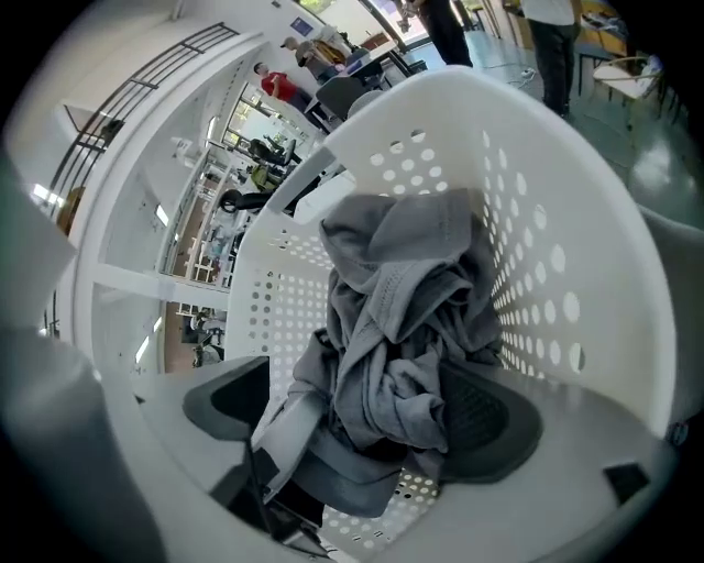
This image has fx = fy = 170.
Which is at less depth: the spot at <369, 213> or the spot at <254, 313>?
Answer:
The spot at <369, 213>.
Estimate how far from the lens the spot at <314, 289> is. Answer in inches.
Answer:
10.4 inches.
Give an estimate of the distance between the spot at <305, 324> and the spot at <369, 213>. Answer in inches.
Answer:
7.1 inches.
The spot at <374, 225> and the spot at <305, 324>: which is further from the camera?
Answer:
The spot at <305, 324>.
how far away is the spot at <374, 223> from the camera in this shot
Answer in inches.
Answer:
5.3 inches.
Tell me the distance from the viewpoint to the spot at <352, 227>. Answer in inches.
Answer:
5.3 inches.
